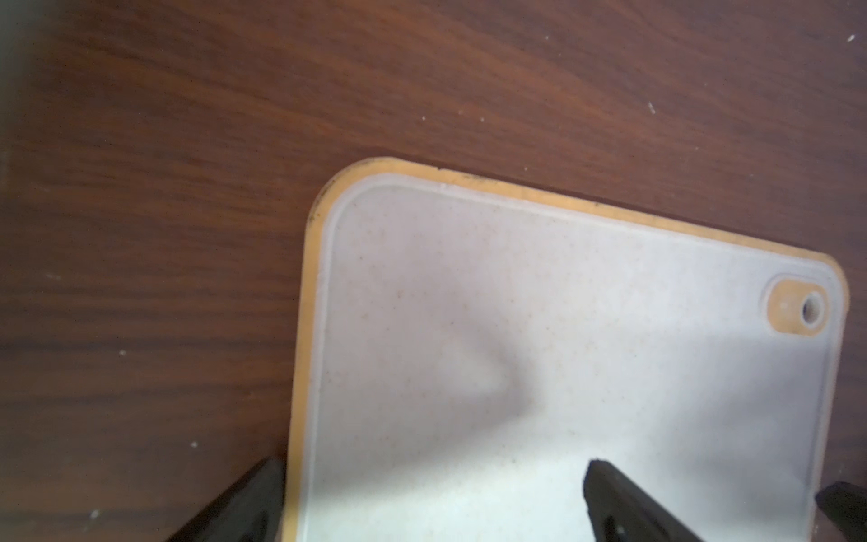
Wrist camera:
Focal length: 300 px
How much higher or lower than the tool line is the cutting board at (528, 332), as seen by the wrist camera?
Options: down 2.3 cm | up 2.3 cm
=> up 2.3 cm
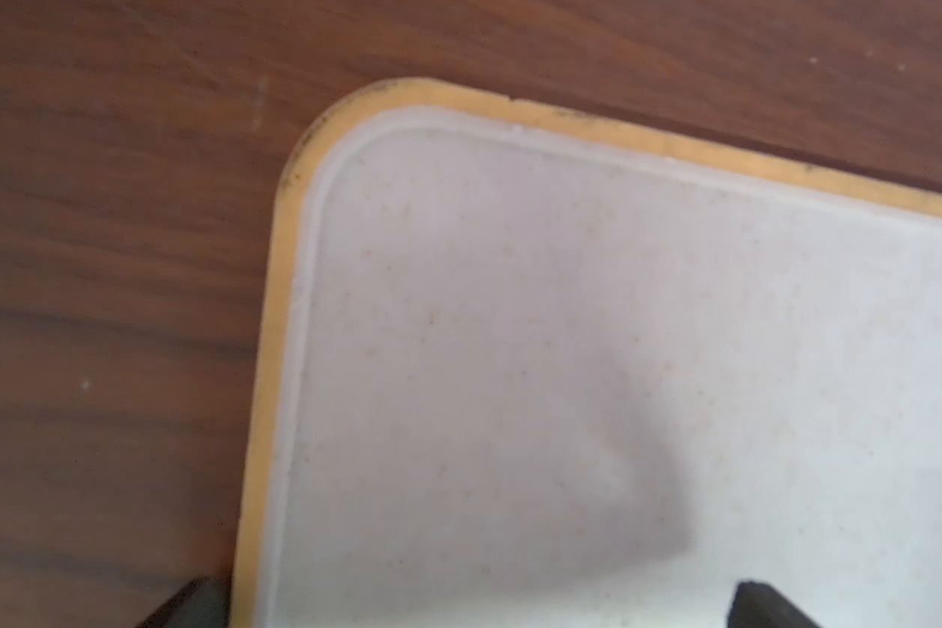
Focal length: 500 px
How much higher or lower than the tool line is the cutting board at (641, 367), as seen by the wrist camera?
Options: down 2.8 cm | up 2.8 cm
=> up 2.8 cm
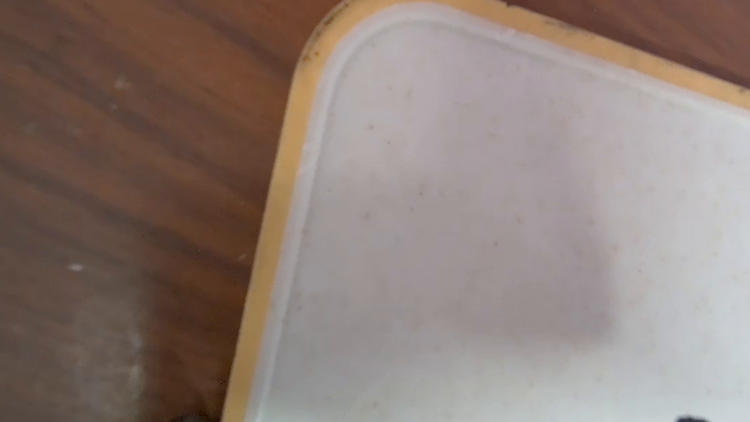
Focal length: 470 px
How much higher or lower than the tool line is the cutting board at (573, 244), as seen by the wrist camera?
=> up 1.9 cm
